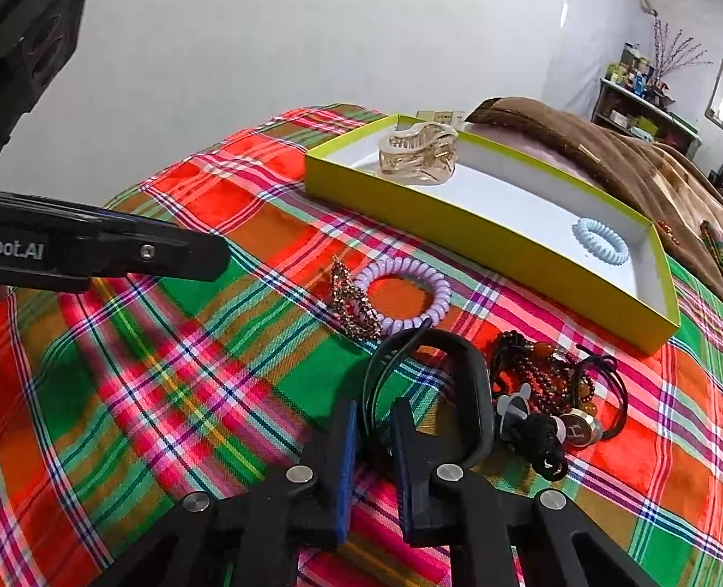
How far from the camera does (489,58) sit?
3.437 ft

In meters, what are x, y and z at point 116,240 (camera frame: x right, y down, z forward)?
(-0.072, -0.017, 0.080)

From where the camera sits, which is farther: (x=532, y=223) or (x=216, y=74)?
(x=216, y=74)

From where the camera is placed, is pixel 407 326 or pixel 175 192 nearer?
pixel 407 326

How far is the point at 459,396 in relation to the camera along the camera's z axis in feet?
0.441

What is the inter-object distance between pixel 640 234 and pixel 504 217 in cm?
14.9

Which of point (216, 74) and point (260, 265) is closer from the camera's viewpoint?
point (260, 265)

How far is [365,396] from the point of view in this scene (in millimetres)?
122

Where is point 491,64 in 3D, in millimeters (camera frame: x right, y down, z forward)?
(520, -964, 1073)

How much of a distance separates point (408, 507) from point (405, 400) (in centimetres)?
4.9

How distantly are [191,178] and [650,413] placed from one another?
0.382 meters

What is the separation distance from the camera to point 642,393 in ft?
0.456

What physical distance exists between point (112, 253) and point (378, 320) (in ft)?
0.377

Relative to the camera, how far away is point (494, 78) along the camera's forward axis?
1.137 metres

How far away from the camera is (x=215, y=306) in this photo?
168 millimetres

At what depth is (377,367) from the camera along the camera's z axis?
5.40 inches

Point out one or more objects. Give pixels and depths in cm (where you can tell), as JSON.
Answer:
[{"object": "black band", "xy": [449, 389]}, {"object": "yellow tray", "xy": [482, 226], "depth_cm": 18.3}, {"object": "pale blue coil tie", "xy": [600, 241]}, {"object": "lilac coil tie", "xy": [405, 300]}, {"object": "rhinestone clip", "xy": [354, 308], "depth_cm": 15.9}]

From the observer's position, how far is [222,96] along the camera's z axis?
0.738m
